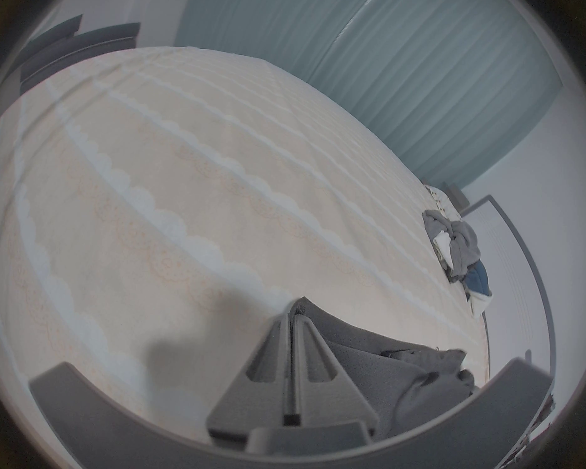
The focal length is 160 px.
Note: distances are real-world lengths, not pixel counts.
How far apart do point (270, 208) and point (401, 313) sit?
0.185 meters

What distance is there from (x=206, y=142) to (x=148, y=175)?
6.6cm

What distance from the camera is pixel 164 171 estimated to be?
0.098 metres

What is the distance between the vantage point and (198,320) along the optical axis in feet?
0.232

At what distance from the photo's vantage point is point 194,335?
6.6cm

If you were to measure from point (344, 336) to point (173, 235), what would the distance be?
0.132 meters

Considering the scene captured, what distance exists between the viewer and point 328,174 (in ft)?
0.706

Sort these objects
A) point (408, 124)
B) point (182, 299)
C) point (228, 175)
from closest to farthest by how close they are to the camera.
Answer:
point (182, 299)
point (228, 175)
point (408, 124)

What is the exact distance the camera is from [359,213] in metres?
0.206

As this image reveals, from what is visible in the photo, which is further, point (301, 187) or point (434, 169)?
point (434, 169)

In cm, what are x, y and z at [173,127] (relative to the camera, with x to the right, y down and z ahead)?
(-11.8, -10.7, 12.1)

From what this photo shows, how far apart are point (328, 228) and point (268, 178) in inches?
2.98

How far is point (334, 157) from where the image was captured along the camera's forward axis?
0.261 m

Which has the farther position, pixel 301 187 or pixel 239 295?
pixel 301 187

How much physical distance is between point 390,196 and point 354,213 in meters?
0.190

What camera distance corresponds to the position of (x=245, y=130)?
0.172 meters

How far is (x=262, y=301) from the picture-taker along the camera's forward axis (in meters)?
0.093

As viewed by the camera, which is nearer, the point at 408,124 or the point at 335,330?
the point at 335,330

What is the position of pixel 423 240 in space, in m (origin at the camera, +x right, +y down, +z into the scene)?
(0.305, 0.014, 0.321)

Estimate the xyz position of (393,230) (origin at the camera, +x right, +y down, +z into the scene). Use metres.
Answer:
(0.166, -0.006, 0.244)

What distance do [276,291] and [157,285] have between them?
0.069 m

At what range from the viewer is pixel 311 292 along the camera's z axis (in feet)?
0.372

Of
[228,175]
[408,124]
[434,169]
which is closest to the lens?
[228,175]
